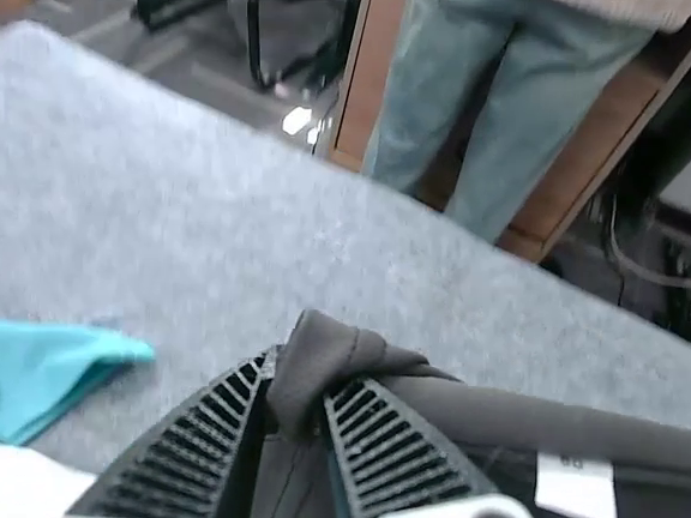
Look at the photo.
far object the spot at (161, 61) vs the spot at (406, 170) ... the spot at (161, 61)
far object the spot at (158, 151) vs the spot at (366, 445) ... the spot at (158, 151)
far object the spot at (360, 246) vs the spot at (176, 66) ... the spot at (176, 66)
viewer distance to the spot at (414, 254) ... 38.3 cm
the spot at (161, 61) to the spot at (366, 445) straight line ... 179.3 cm
